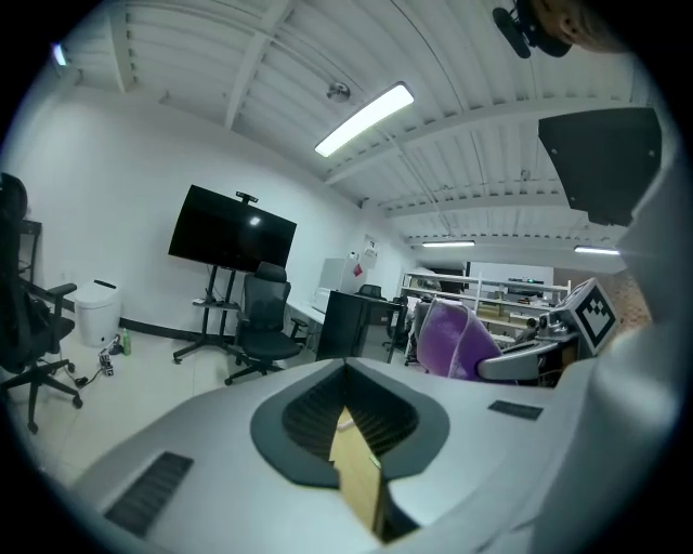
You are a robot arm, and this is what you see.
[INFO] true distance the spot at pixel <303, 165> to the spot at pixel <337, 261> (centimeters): 261
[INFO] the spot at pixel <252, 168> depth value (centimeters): 278
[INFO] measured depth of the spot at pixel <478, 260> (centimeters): 563
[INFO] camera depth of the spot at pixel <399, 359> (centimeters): 425
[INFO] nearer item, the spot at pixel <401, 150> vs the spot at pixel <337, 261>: spot at pixel <401, 150>
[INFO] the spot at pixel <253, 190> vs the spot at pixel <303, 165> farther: spot at pixel <303, 165>
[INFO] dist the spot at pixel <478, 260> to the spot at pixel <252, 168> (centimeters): 793
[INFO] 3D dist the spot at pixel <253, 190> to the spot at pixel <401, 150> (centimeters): 299
